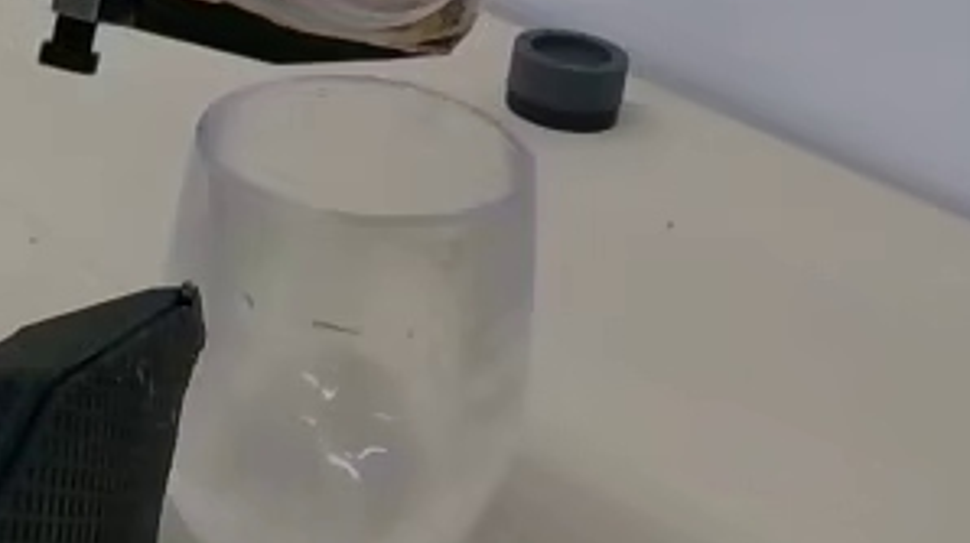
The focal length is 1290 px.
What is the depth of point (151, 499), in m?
0.092
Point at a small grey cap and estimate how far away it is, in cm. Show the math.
Location: (568, 76)
Edges: (512, 71), (622, 90)
Apparent size = sqrt((622 - 512)^2 + (90 - 71)^2) = 112 px
Actual size ≈ 5.6 cm
Distance = focal length * actual size / apparent size = 1290 * 5.6 / 112 = 64.5 cm
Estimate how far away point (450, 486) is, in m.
0.233
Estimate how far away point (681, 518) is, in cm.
41.1
